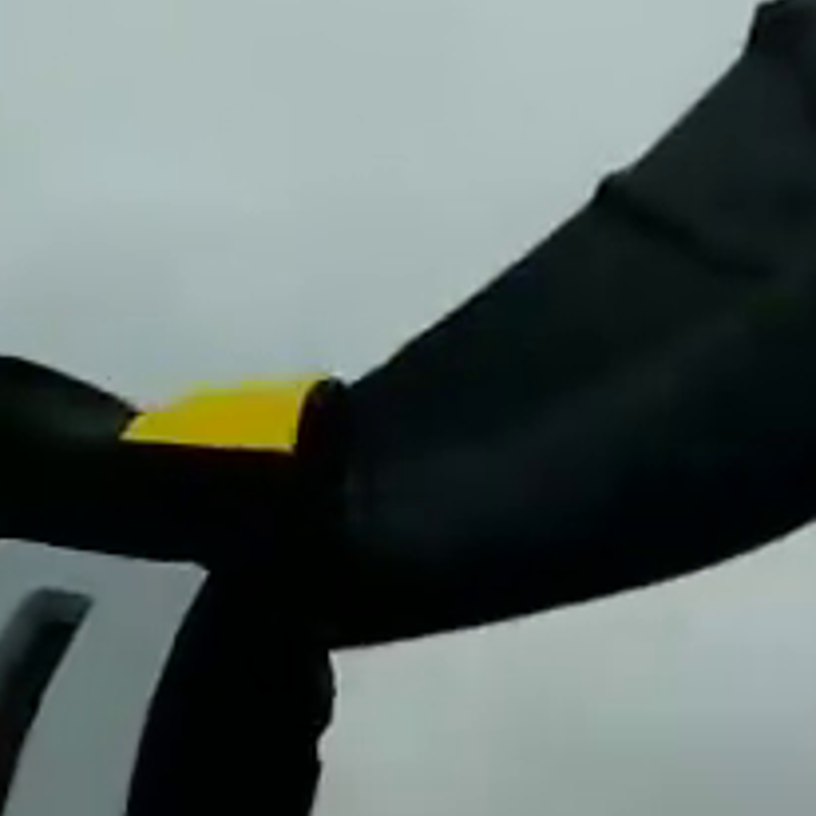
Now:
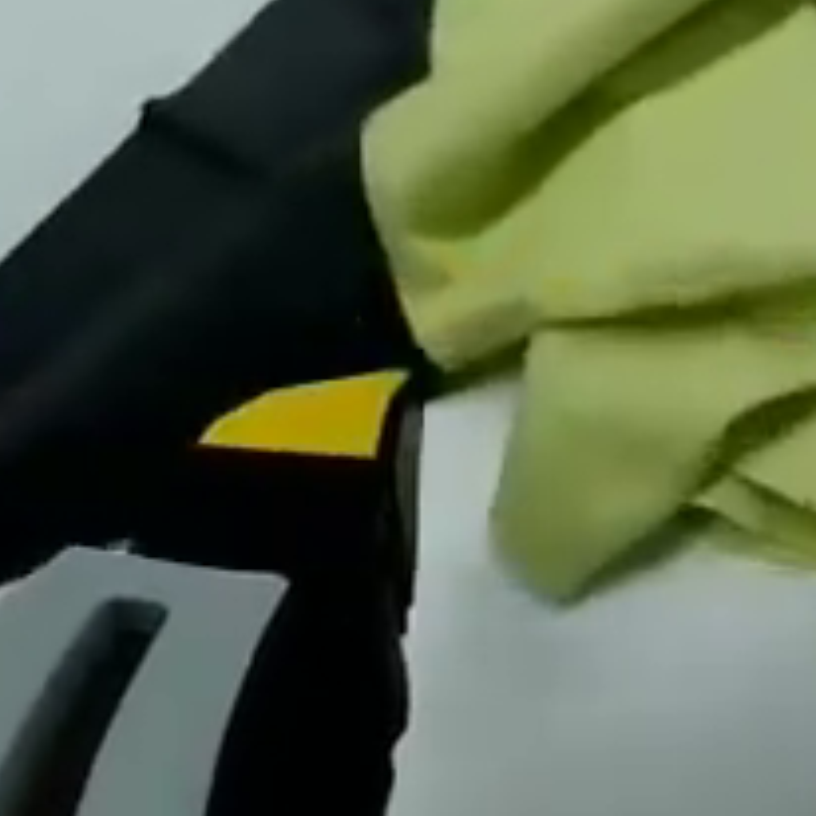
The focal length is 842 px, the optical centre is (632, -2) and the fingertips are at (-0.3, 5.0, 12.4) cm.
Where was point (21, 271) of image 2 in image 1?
[477, 332]
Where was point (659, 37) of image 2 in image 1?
out of view
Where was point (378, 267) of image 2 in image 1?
out of view
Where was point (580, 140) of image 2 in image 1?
out of view
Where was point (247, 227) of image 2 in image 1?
[737, 319]
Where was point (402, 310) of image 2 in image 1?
out of view
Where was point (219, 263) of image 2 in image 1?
[711, 351]
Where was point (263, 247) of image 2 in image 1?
[755, 339]
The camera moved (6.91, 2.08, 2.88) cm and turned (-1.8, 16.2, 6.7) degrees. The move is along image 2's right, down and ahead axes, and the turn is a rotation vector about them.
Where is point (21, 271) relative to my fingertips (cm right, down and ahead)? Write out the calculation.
In image 1: (477, 332)
Lens distortion: too large to triangulate
Depth by eye ≈ 17.2 cm
Right of the camera ≈ -16.3 cm
Down from the camera ≈ 7.3 cm
Offset = (right, down, depth) - fingertips = (-16.3, 7.3, 17.2) - (-0.3, 5.0, 12.4) = (-16.0, 2.3, 4.8) cm
Would closing now pinch that exact spot? no
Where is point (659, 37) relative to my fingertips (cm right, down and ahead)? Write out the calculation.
In image 1: out of view, so can't triangulate
Depth by eye ≈ 21.6 cm
Right of the camera = (x - centre x) * depth / focal length = (659 - 632) * 21.6 / 842 = 0.7 cm
Down from the camera = (y - centre y) * depth / focal length = (37 - (-2)) * 21.6 / 842 = 1.0 cm
Offset = (right, down, depth) - fingertips = (0.7, 1.0, 21.6) - (-0.3, 5.0, 12.4) = (1.0, -4.0, 9.2) cm
Would closing now pinch that exact spot? no
